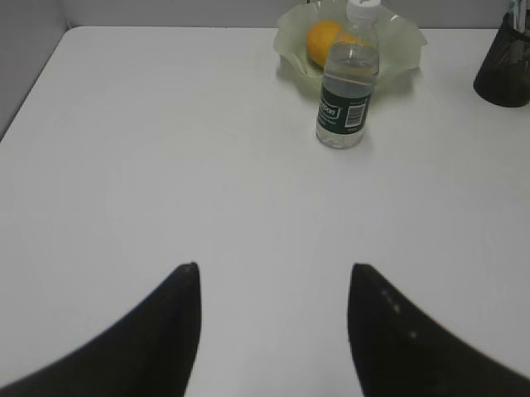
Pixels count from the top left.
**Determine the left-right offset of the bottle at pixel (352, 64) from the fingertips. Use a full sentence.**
The off-center distance of the bottle at pixel (352, 64) from the gripper centerline is 8.5 cm to the right.

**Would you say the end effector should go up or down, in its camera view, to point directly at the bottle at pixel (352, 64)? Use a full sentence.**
From the wrist cam's viewpoint, getting the tool on the bottle at pixel (352, 64) means going up.

